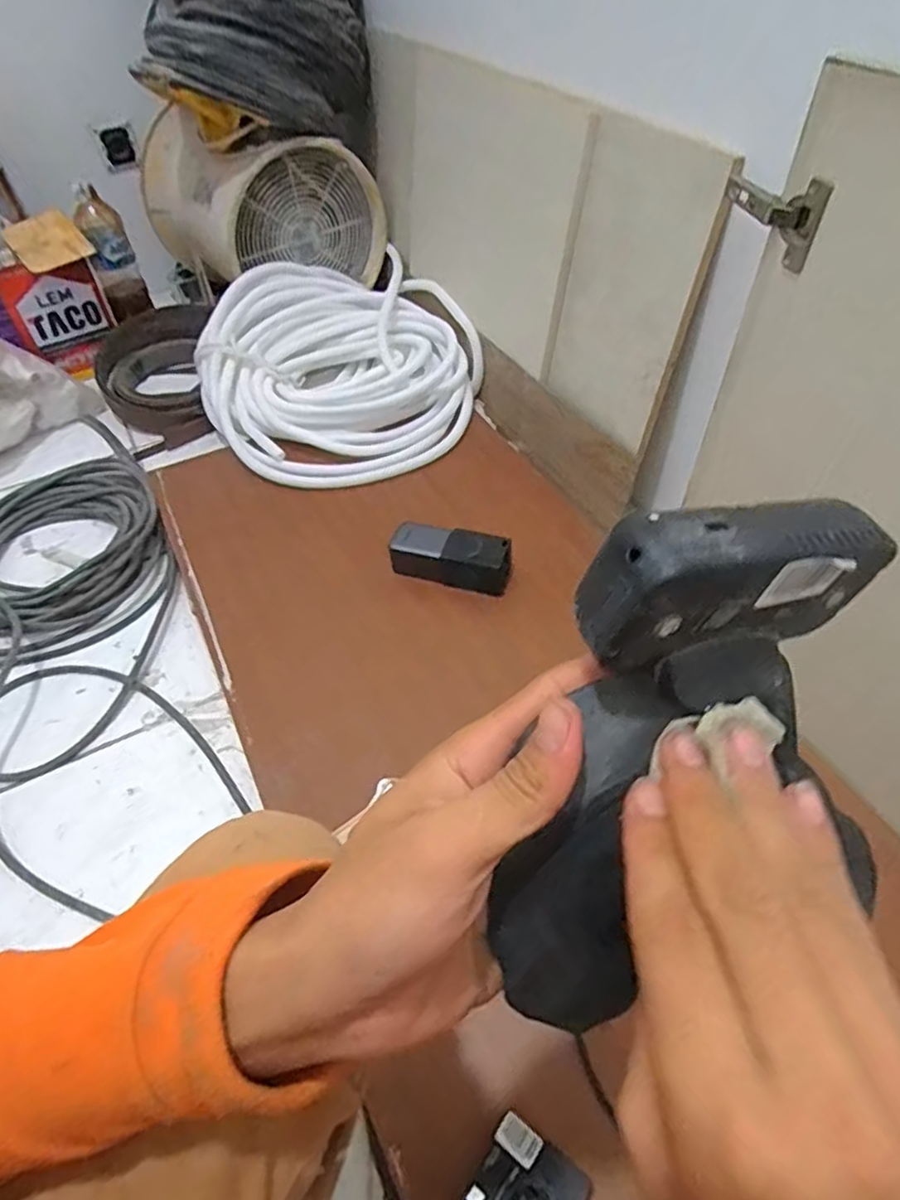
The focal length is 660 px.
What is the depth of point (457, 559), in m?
0.842
